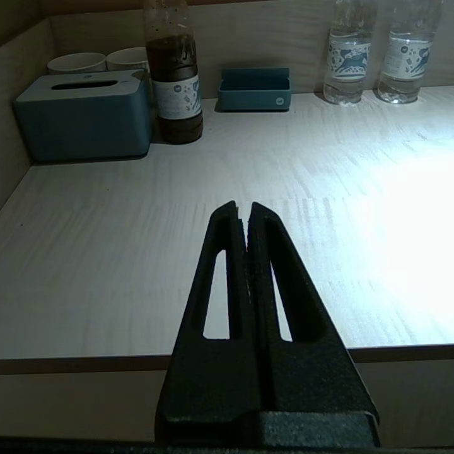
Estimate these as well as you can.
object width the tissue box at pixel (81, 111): 16.7 centimetres.
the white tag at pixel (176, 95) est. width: 5.8 centimetres.
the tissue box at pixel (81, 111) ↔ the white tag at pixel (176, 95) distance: 12.3 centimetres.
